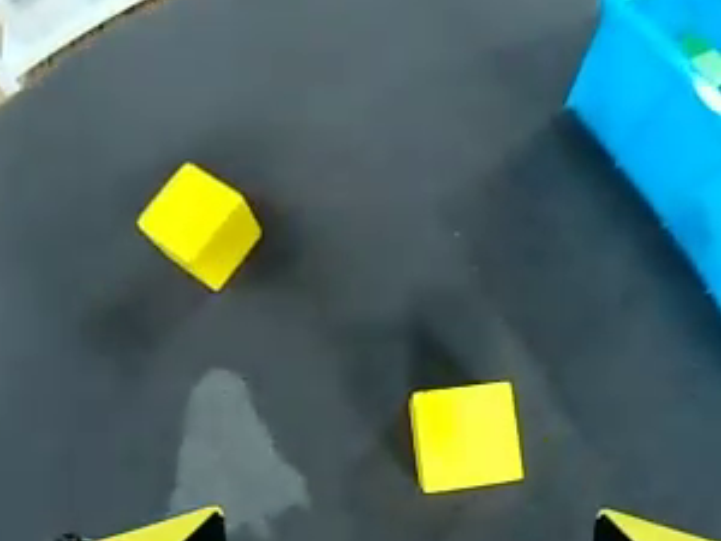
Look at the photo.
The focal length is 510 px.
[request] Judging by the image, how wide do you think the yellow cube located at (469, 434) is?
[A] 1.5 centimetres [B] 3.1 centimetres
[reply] [B]
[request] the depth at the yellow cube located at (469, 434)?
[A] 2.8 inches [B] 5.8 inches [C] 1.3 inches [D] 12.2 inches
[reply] [B]
